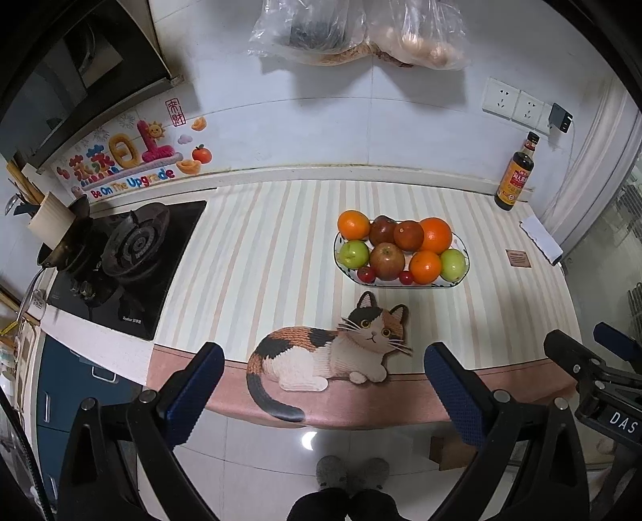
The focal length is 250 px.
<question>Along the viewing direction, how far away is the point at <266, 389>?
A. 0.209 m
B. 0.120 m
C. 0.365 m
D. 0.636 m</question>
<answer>C</answer>
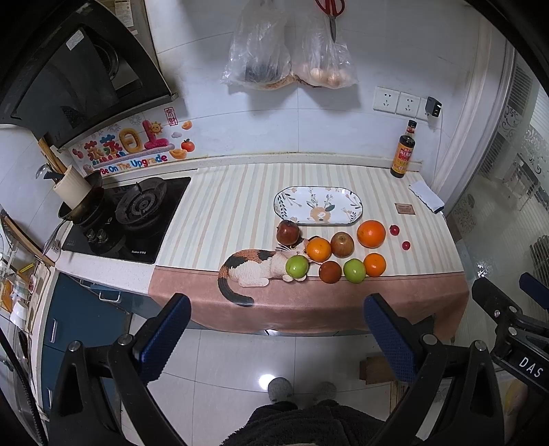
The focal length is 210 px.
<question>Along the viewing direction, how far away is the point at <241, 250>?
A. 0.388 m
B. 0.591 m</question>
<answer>B</answer>
